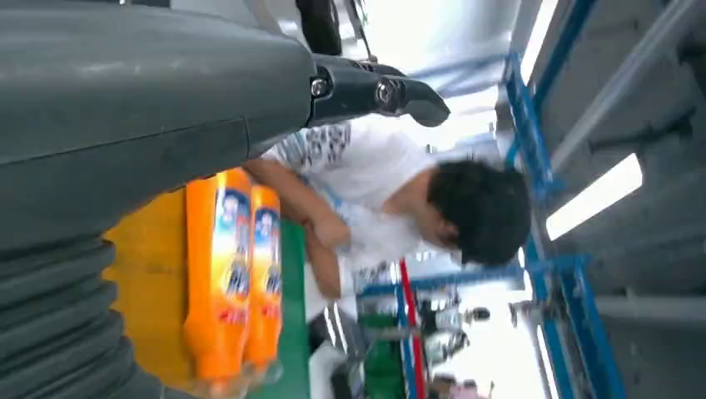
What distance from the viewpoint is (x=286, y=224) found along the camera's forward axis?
82.7 cm
